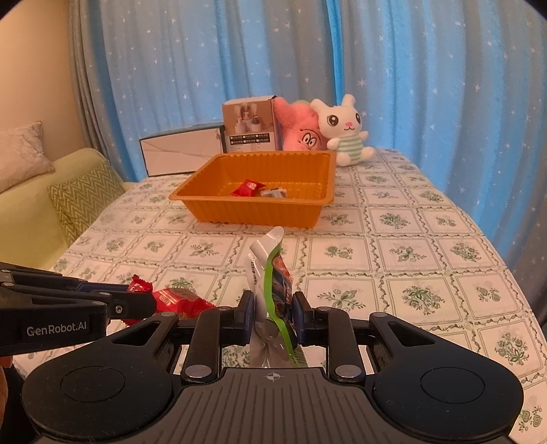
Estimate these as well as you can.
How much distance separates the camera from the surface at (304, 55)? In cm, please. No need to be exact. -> Roughly 66 centimetres.
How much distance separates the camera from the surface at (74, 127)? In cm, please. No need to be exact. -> Roughly 122 centimetres.
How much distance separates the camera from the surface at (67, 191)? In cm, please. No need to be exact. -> Roughly 98 centimetres.
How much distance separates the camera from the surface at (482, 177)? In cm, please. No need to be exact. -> Roughly 64 centimetres.
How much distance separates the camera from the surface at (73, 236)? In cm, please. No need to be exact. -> Roughly 103 centimetres.
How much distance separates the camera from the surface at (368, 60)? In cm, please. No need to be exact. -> Roughly 61 centimetres.
